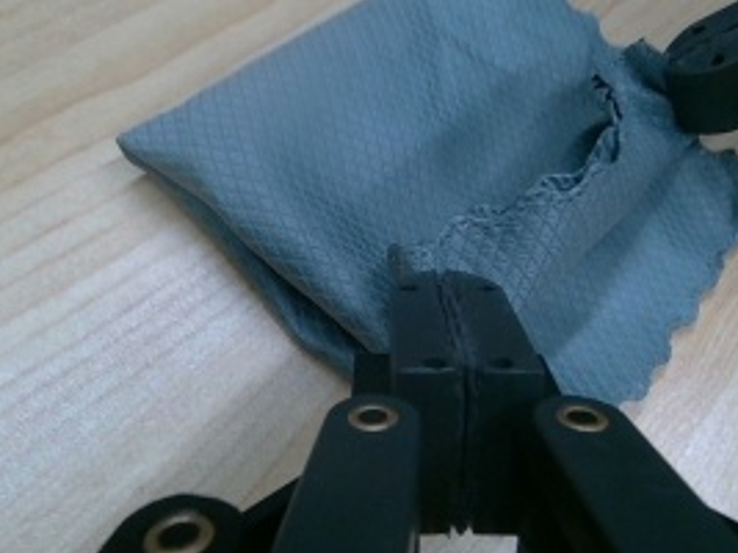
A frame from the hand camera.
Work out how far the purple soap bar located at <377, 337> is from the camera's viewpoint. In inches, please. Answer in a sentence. I can't answer that: there isn't a purple soap bar in the photo.
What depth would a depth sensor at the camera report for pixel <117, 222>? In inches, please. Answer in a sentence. Pixel <117, 222> appears at a camera distance of 5.4 in.
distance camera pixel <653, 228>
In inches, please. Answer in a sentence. The image puts pixel <653, 228> at a depth of 5.8 in.
